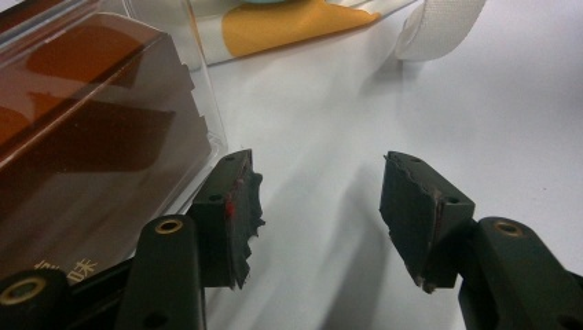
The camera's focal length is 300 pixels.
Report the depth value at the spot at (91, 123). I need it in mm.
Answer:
Around 70 millimetres.
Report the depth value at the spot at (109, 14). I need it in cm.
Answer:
Roughly 8.3 centimetres.
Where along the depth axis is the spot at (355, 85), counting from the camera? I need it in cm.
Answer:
Maybe 15.7 centimetres.
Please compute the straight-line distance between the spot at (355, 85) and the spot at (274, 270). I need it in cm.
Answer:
Just about 10.2 centimetres.
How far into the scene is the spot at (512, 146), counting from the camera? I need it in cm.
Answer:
Approximately 13.8 centimetres.
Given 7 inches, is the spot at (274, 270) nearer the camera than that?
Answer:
yes
